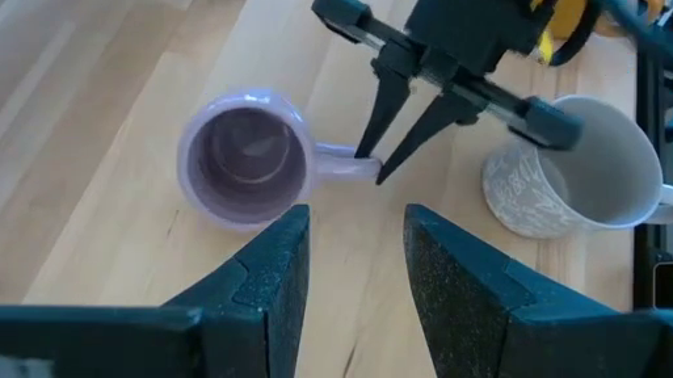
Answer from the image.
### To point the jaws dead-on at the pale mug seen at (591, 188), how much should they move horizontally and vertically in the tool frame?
225 mm right, then 102 mm down.

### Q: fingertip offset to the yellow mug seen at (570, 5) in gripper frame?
245 mm right, then 43 mm up, then 353 mm forward.

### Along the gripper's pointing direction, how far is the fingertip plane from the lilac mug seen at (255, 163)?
196 mm.

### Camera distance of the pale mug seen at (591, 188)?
362 mm.

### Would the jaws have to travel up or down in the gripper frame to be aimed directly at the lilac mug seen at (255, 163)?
Down.

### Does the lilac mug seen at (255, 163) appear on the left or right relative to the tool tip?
Left.

